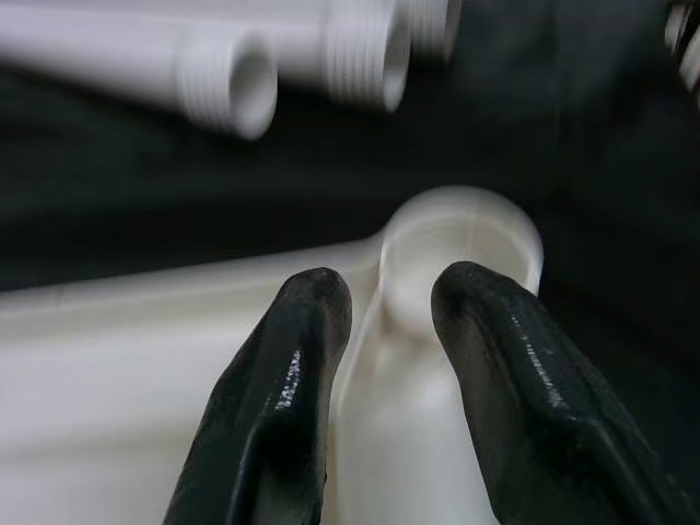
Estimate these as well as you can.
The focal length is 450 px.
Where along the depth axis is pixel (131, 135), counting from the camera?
21.2 centimeters.
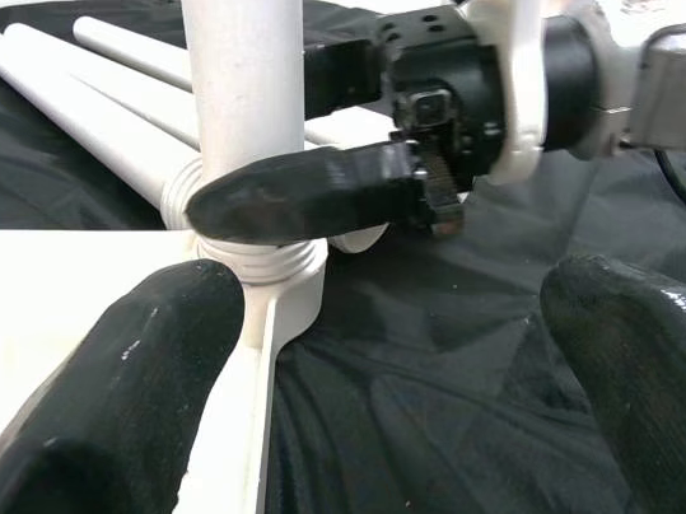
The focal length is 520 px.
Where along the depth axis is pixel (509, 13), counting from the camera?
14.7 centimeters.
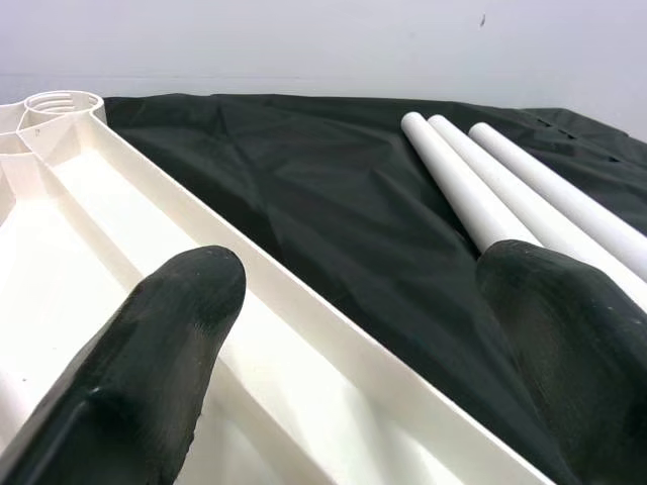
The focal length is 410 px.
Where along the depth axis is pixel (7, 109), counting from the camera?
26.2 centimeters.
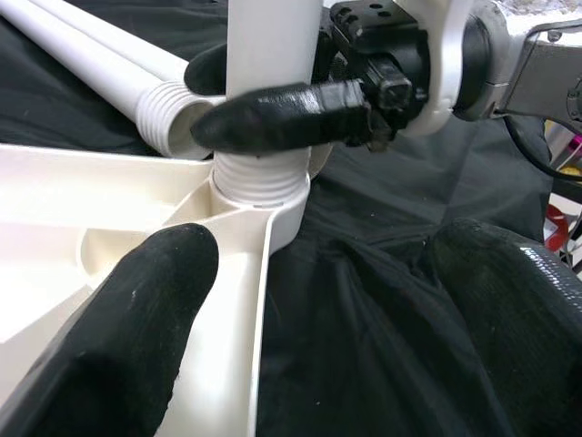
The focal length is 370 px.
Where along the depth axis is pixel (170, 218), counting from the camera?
16.2 centimeters.
